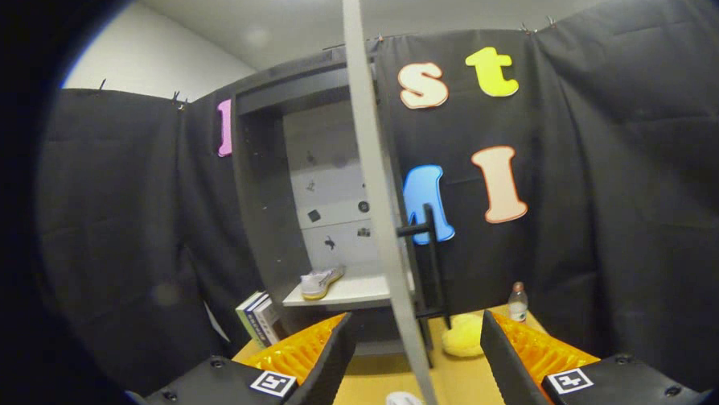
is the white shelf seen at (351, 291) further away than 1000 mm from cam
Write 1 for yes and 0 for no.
0
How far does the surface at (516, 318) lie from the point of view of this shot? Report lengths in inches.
23 in.
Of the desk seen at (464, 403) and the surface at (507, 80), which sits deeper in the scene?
The surface at (507, 80).
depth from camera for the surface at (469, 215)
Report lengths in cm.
86 cm.
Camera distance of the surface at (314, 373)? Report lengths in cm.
8 cm.
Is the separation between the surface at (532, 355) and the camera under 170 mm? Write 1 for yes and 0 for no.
1
